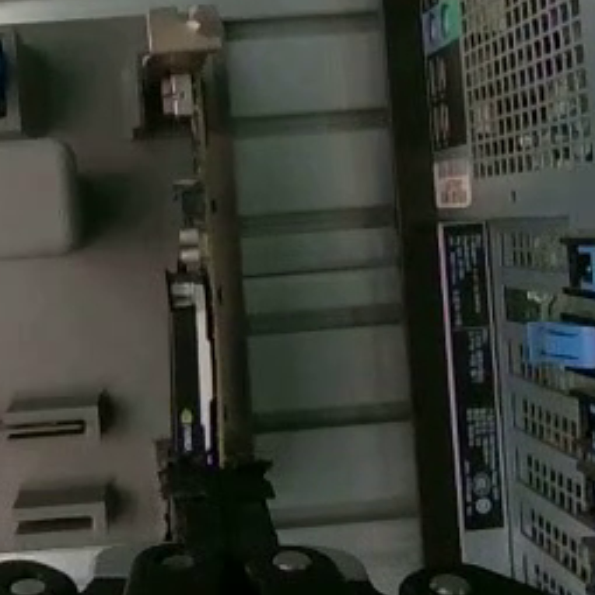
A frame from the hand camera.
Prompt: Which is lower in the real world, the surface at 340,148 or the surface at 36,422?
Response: the surface at 340,148

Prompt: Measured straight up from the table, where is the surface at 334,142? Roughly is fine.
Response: approximately 0.00 m

